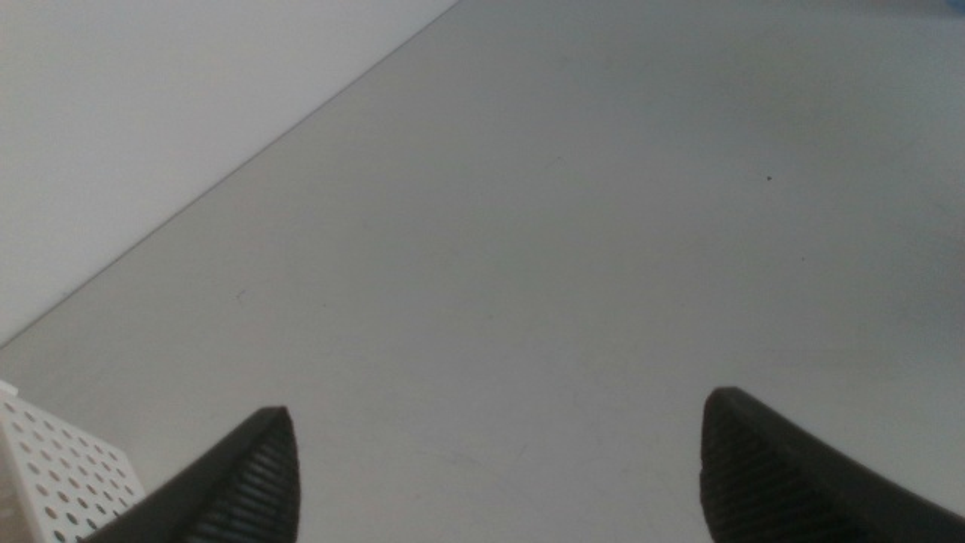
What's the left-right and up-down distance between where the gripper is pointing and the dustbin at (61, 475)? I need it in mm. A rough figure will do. left: 250 millimeters and down: 183 millimeters
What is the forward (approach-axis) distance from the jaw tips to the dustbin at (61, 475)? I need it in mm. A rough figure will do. ~232 millimeters
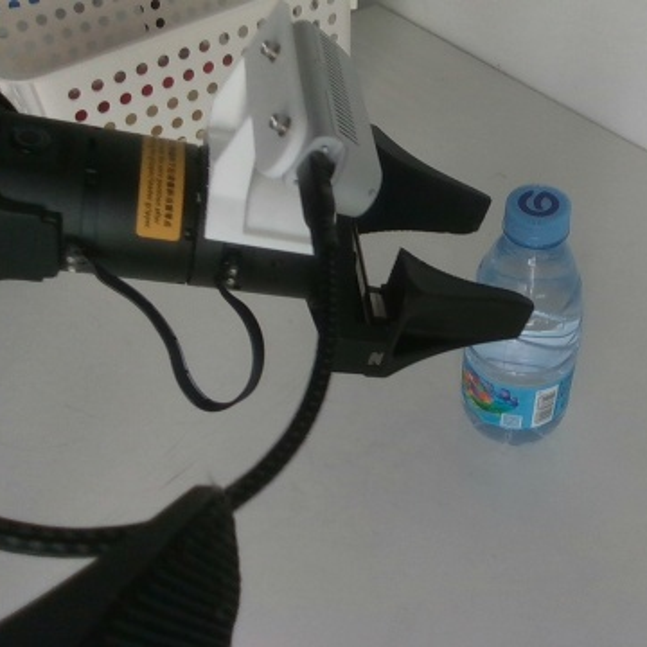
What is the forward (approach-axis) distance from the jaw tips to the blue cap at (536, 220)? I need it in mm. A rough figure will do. ~265 millimeters
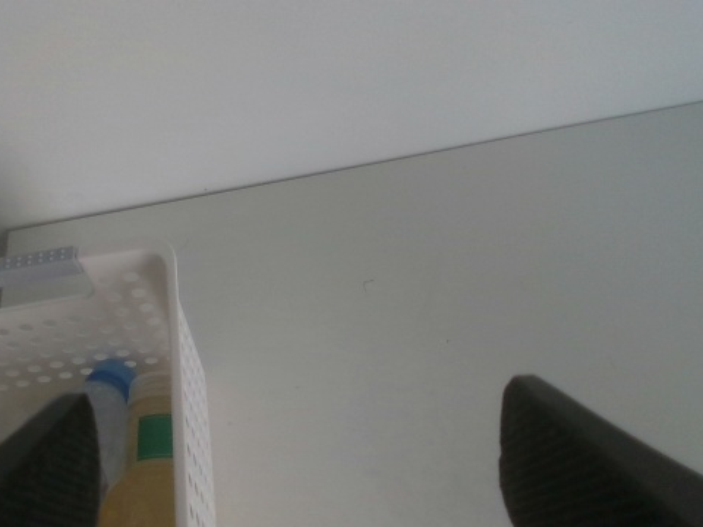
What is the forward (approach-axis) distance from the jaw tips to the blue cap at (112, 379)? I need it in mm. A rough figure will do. ~306 millimeters
